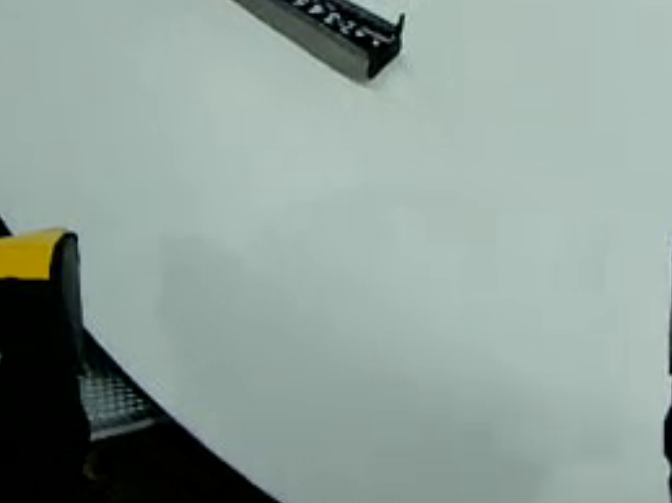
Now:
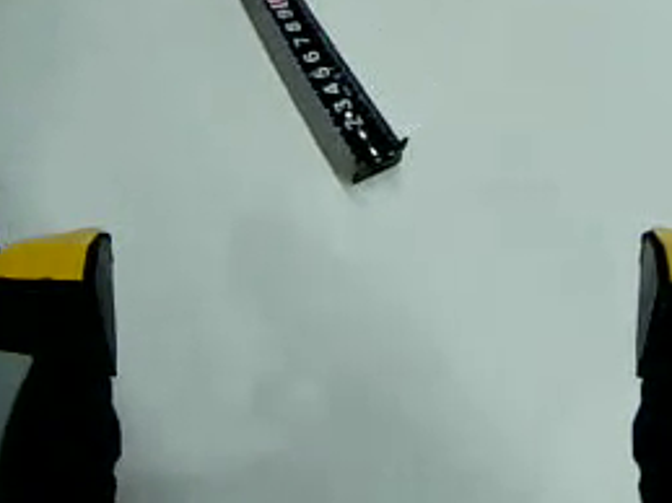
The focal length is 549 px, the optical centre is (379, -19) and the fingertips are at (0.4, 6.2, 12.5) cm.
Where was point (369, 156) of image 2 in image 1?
[373, 48]
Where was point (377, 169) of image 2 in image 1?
[385, 58]
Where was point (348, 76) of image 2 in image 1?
out of view
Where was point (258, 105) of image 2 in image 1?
[246, 49]
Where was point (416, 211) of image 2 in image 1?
[427, 92]
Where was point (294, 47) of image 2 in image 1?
out of view
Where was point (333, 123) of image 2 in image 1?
[330, 35]
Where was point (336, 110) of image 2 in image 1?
[328, 23]
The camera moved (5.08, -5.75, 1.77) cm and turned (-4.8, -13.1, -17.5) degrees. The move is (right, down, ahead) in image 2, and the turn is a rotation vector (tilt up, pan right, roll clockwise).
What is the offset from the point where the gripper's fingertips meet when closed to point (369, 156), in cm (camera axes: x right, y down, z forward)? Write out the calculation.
Match in image 1: (373, 48)
Lens distortion: small
Corrected for the turn = (373, 48) rotated by (4.8, 13.1, 17.5) degrees = (485, 17)
Parallax in y = 17 - 156 = -139 px
Pixels from centre = 17 - (-19) = 36 px
Depth = (focal length · move down - pixels from centre · move ahead) / parallax = (549 · (-5.75) - 36 · 1.77) / (-139) = (-3156.75 - 63.72) / (-139) = -3220.47 / (-139) = 23.2 cm
Right of the camera ≈ -0.4 cm
Down from the camera ≈ 7.7 cm
Offset = (right, down, depth) - fingertips = (-0.4, 7.7, 23.2) - (0.4, 6.2, 12.5) = (-0.8, 1.5, 10.7) cm
If I closed now, would that point be between the fingertips? no
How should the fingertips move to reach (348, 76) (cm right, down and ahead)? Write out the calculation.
Match in image 1: out of view, so can't triangulate
Estimated depth ≈ 24.8 cm
Right of the camera = (x - centre x) · depth / focal length = (348 - 379) · 24.8 / 549 = -1.4 cm
Down from the camera = (y - centre y) · depth / focal length = (76 - (-19)) · 24.8 / 549 = 4.3 cm
Offset = (right, down, depth) - fingertips = (-1.4, 4.3, 24.8) - (0.4, 6.2, 12.5) = (-1.8, -1.9, 12.3) cm
If I closed now, would that point be between the fingertips? no
